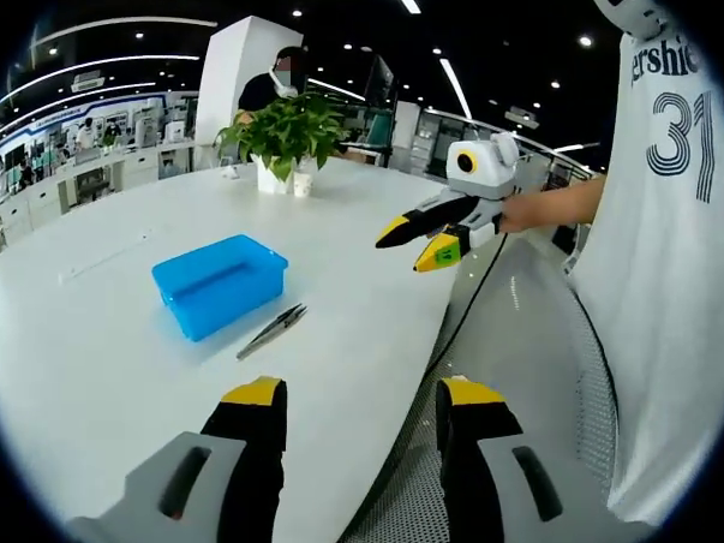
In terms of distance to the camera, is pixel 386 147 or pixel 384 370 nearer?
pixel 384 370

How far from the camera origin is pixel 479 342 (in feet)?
1.04

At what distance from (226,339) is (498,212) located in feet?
1.13

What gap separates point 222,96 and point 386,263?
10.988 ft

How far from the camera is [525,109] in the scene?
3.59m

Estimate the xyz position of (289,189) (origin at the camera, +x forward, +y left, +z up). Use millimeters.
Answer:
(777, 236, 269)

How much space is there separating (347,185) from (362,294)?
765 mm

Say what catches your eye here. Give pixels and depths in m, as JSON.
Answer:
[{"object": "container", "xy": [216, 281], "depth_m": 0.340}]

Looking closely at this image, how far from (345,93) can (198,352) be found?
6206 millimetres

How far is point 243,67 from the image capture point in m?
2.06

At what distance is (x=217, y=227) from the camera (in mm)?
498

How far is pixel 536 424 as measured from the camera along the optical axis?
8.14 inches

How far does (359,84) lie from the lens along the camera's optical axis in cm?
450.8

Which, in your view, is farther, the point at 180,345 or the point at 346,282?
the point at 346,282

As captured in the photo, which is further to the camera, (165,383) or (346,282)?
(346,282)

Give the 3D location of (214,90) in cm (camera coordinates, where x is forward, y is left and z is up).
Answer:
(228.6, 195.0, 238.6)

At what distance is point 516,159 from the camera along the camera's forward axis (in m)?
0.23

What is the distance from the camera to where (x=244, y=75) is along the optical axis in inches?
84.52
